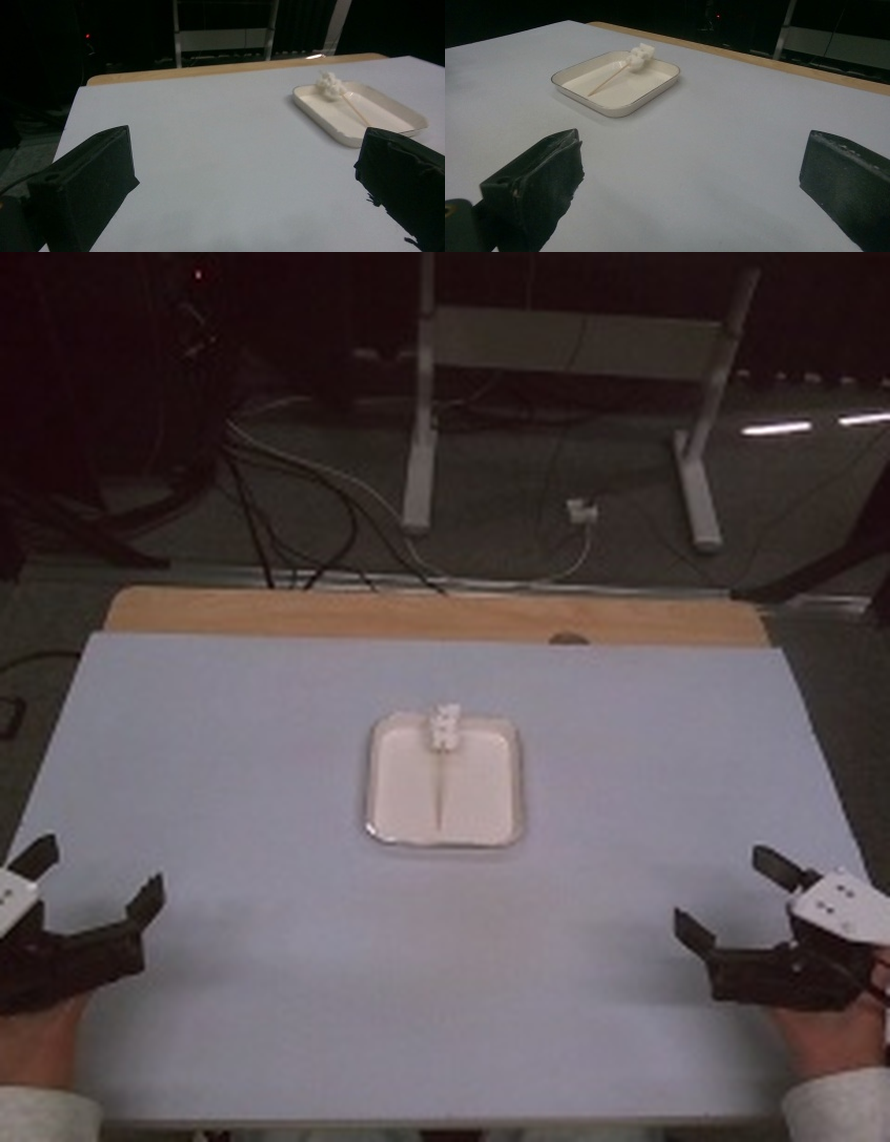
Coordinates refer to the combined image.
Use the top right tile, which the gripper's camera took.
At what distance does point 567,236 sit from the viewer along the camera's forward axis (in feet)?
0.547

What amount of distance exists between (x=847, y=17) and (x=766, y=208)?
160.8 cm

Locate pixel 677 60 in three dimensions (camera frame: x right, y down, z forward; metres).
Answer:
(0.019, -0.121, 0.424)

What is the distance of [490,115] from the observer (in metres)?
0.286

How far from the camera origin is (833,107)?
298 mm

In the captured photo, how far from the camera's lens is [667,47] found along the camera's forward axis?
0.478 m

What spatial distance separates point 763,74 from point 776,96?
7.1 centimetres

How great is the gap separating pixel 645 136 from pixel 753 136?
0.119m

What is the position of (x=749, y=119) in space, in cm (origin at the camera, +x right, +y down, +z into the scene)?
(10.2, -0.8, 28.0)

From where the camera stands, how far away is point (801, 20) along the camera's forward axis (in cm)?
142.7

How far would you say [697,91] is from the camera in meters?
0.332

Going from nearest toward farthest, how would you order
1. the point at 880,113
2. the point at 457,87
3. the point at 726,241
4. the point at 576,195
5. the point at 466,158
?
the point at 726,241
the point at 576,195
the point at 466,158
the point at 880,113
the point at 457,87

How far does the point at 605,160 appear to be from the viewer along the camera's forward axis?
22.6cm

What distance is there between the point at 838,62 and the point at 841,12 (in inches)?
11.20

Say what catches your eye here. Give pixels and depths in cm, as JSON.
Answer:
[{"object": "tray", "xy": [603, 107], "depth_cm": 26.9}, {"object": "skewer", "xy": [608, 80], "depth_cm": 35.1}, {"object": "lumps", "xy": [639, 56], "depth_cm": 37.5}]

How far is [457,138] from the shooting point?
9.88 inches

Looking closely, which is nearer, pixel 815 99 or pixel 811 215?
pixel 811 215
